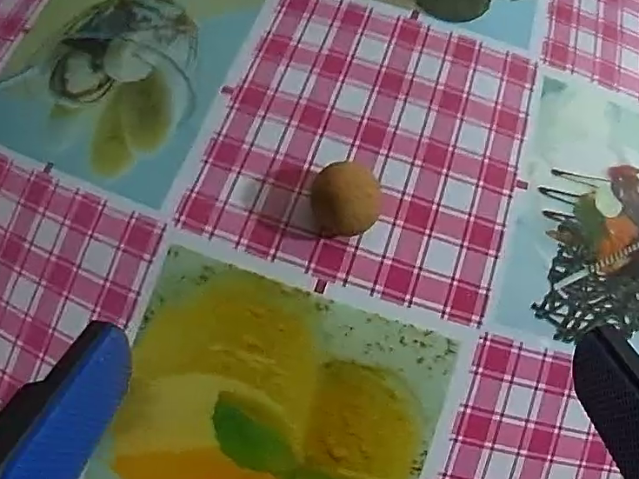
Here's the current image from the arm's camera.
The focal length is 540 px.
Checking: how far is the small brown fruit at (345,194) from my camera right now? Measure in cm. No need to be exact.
18 cm or so.
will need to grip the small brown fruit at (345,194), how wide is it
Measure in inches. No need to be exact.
Close to 1 in.
